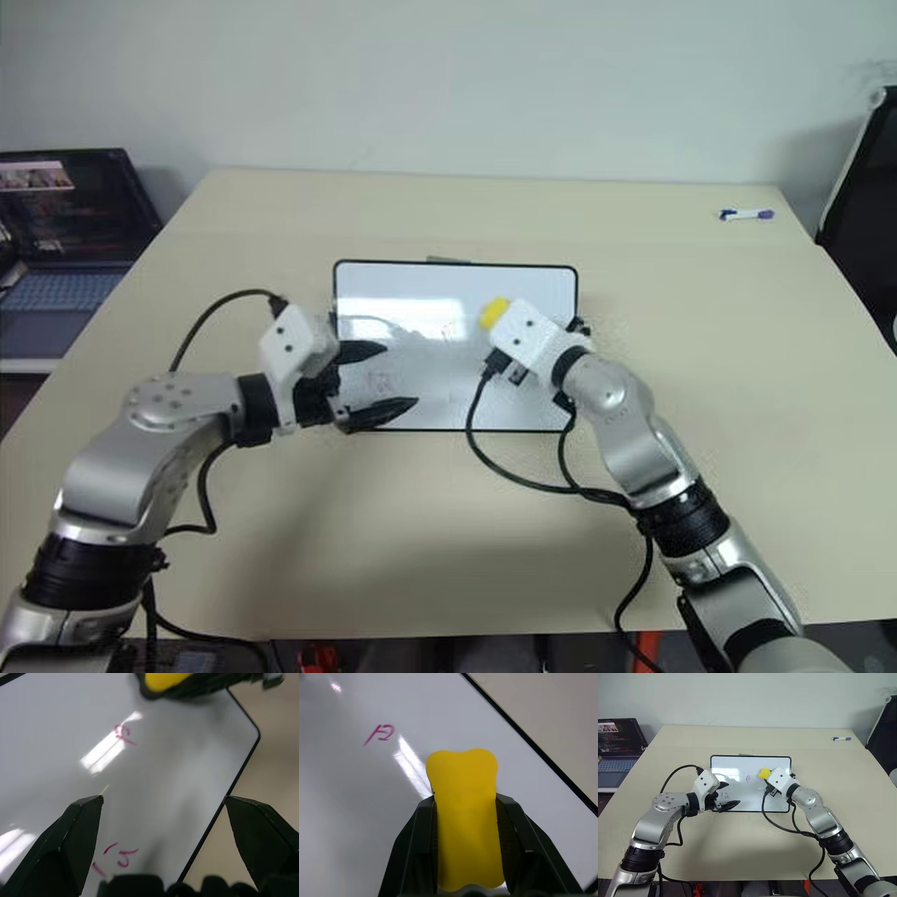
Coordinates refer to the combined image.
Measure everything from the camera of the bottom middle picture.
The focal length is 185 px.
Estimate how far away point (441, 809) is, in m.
0.09
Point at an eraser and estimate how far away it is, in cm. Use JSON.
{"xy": [464, 813], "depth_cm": 8.8}
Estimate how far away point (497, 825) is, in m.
0.09
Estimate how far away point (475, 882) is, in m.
0.08
